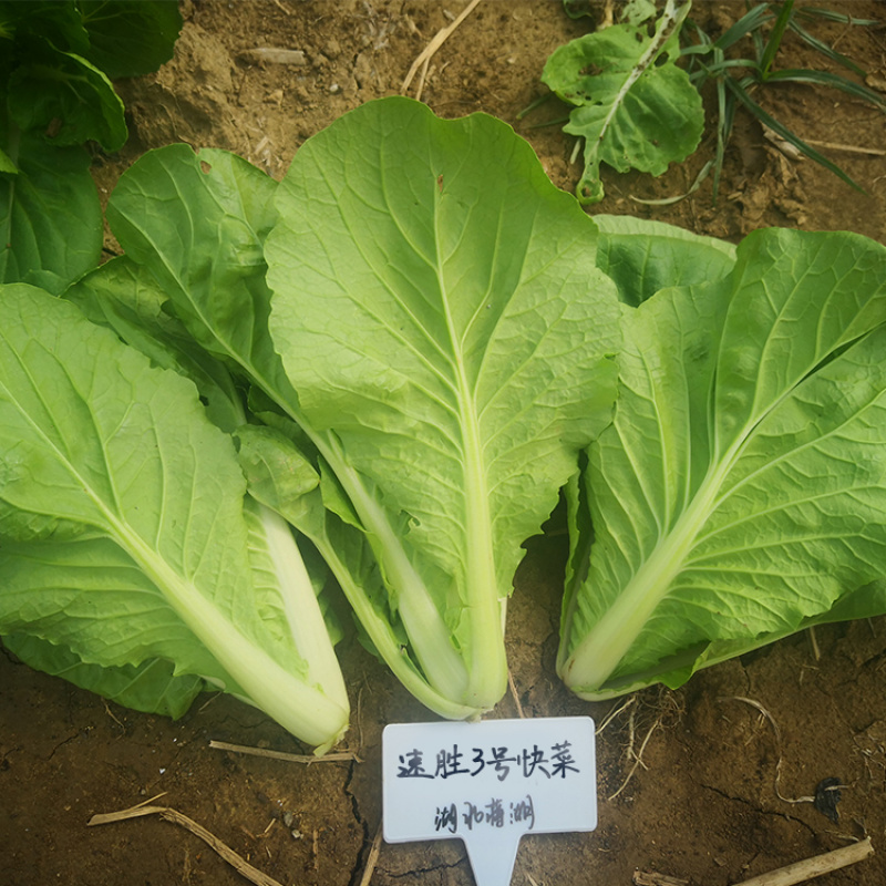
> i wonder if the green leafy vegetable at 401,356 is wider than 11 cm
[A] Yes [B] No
[A] Yes
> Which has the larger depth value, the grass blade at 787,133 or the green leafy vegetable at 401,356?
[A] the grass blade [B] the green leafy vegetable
[A] the grass blade
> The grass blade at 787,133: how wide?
0.6 cm
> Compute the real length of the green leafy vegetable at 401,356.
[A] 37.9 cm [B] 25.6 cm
[B] 25.6 cm
